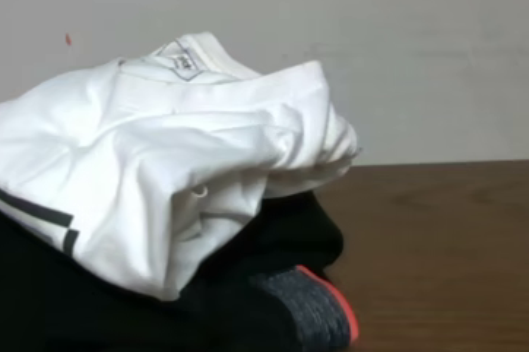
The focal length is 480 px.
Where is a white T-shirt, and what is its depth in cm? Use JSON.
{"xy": [148, 146], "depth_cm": 22.1}
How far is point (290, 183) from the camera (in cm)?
28.3
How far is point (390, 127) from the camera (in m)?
0.606
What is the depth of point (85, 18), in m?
0.515
